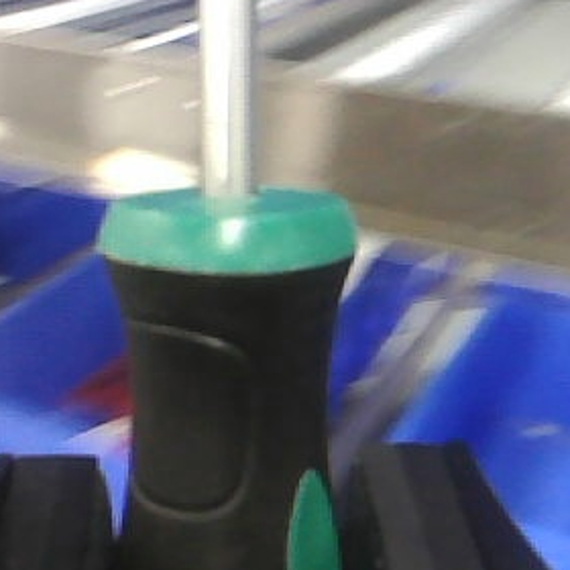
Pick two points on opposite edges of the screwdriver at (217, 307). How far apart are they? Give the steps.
Actual size ≈ 2.2 cm
Endpoints: (123, 308), (337, 307)
Size in the image = √((337 - 123)² + (308 - 307)²) = 214 px
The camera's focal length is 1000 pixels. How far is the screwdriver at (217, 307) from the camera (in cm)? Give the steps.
Depth = focal length × actual size / size in the image = 1000 × 2.2 / 214 = 10.3 cm
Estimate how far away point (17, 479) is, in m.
0.108
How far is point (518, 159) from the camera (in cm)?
53.5
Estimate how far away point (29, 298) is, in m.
1.212
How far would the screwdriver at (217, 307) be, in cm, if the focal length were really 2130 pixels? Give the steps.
Depth = focal length × actual size / size in the image = 2130 × 2.2 / 214 = 21.9 cm
